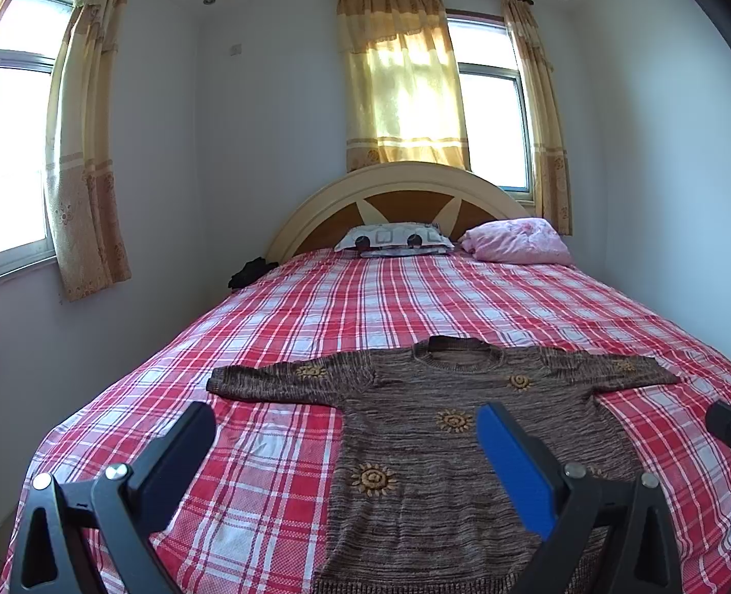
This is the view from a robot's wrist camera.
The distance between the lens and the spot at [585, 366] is 497 mm.
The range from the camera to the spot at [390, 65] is 1668 mm.
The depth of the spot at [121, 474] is 55 mm.
